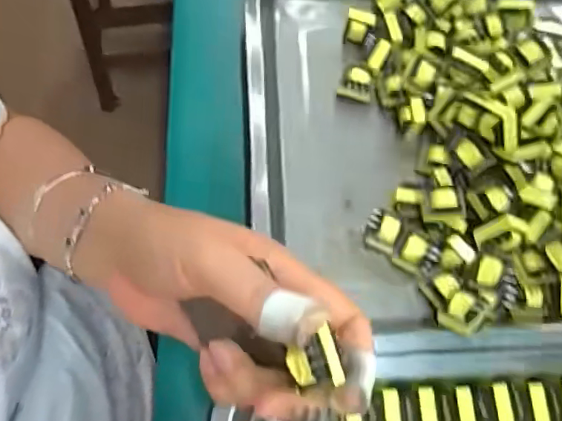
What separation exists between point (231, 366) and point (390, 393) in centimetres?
10.3

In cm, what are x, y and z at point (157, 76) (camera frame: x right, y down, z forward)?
(-30.7, -33.4, 128.3)

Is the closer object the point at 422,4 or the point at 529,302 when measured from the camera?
the point at 529,302

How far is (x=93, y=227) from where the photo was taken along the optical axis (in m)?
0.26

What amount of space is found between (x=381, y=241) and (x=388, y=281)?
0.03 meters

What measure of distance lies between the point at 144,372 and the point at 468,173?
29.3 cm

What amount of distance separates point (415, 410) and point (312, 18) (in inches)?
11.11

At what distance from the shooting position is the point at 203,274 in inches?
8.16

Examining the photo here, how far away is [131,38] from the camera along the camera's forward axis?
1.22 m

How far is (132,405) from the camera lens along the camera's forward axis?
0.39 meters

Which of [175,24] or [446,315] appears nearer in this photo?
[446,315]

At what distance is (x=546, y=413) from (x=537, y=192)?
0.12 meters

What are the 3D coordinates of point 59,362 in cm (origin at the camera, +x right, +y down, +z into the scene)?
(-15.3, 10.5, 35.6)

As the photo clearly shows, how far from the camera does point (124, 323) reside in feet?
1.40

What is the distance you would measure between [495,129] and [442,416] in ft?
0.54

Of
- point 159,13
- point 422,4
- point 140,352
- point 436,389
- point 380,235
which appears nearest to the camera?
point 436,389

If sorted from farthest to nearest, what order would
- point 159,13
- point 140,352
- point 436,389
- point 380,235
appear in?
point 159,13 → point 140,352 → point 380,235 → point 436,389

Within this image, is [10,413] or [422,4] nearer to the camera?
[10,413]

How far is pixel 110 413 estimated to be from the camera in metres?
0.37

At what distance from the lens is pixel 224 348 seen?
0.22 metres

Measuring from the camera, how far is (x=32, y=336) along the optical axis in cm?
31.2

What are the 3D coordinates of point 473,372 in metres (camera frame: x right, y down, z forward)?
(0.107, 0.090, 0.285)

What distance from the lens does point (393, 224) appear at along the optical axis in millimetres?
322
